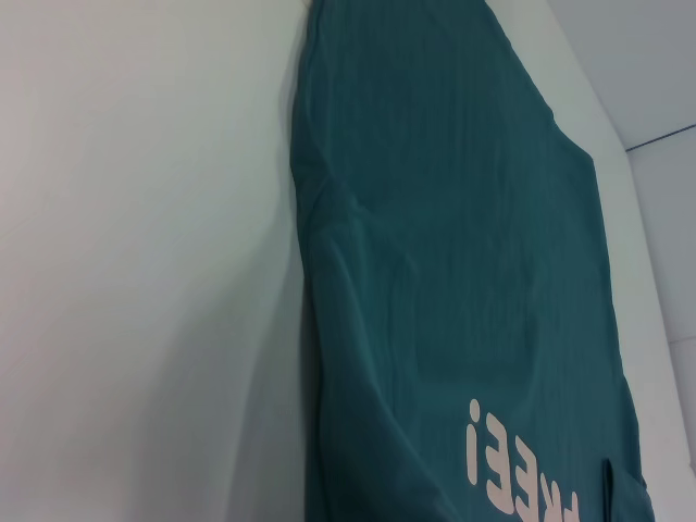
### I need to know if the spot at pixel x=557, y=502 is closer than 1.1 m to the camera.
Yes.

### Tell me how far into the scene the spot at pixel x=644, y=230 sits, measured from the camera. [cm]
109.3

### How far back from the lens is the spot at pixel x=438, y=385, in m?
0.354

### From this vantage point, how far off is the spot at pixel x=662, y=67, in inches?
40.7

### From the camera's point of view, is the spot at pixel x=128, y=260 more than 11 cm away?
Yes.

